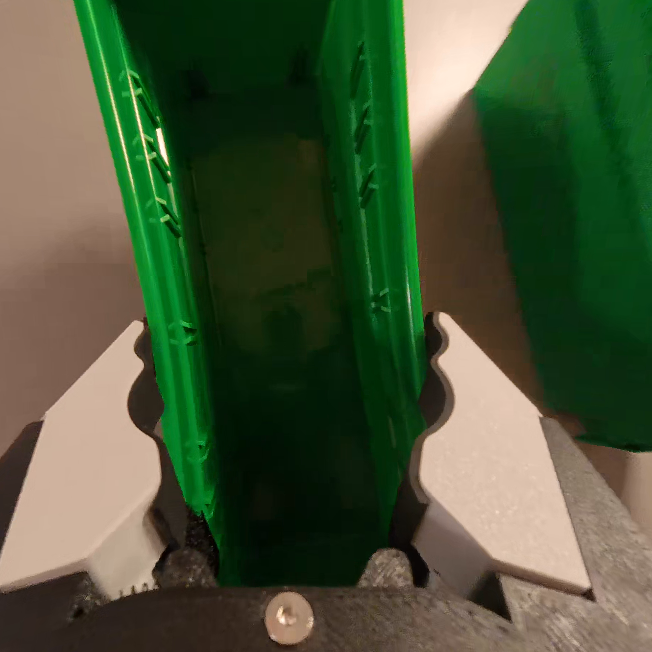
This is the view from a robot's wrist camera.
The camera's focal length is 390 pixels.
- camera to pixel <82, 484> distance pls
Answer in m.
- Pixel <82, 484> sits about 0.066 meters away.
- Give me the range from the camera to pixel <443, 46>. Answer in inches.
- About 13.5 inches.
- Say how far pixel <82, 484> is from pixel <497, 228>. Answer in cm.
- Around 34.0 centimeters, point to point.
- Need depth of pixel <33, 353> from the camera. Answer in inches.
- Around 9.6 inches.
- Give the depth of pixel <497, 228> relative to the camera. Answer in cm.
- Close to 33.7 centimeters.
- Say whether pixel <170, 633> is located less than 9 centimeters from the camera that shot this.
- Yes.
